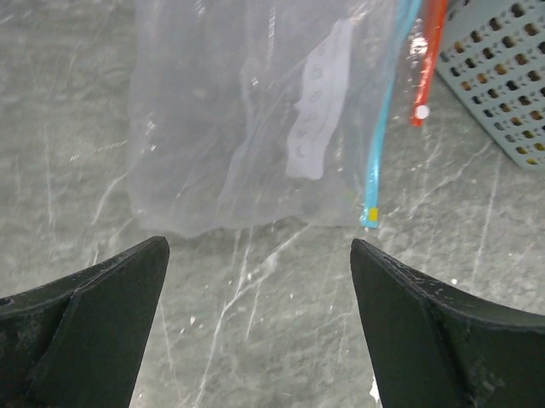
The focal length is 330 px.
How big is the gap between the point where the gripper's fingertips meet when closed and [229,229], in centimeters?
18.7

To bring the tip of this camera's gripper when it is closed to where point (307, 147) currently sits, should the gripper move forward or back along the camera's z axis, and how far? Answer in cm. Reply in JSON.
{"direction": "forward", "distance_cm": 15.7}

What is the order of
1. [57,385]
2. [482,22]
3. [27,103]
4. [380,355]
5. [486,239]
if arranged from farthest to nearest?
[486,239]
[482,22]
[27,103]
[380,355]
[57,385]

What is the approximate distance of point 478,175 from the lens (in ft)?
1.40

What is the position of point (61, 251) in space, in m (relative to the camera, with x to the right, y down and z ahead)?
(-0.183, 0.039, 0.288)

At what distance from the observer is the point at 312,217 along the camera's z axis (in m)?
0.36

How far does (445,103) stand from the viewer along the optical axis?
423 mm

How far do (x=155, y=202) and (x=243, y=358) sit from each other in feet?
0.57

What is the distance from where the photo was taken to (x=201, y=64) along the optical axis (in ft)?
1.11

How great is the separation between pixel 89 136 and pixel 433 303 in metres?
0.32

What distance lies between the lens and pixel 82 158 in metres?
0.30

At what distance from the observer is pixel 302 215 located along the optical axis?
354 millimetres

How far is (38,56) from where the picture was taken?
0.30 metres

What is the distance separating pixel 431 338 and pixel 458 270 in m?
0.39

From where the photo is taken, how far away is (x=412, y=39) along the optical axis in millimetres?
399

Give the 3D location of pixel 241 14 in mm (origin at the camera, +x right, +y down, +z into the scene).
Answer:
(-31, -199, 344)

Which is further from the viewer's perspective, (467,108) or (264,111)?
(467,108)

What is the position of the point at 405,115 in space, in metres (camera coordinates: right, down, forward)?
(0.163, -0.111, 0.403)

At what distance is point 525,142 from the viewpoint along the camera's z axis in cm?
39.8

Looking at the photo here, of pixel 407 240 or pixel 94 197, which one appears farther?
pixel 407 240

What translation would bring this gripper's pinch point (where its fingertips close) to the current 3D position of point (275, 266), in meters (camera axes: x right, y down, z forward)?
(0.003, 0.043, 0.191)

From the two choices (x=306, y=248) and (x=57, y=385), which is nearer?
(x=57, y=385)

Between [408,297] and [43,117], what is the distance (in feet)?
1.09

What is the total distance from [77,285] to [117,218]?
0.23 metres

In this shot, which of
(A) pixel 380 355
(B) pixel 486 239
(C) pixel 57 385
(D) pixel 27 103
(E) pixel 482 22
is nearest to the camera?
(C) pixel 57 385

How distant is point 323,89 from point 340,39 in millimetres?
64

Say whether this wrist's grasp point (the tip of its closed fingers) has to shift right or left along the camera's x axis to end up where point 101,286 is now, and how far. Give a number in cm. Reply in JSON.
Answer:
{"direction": "left", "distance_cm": 4.9}
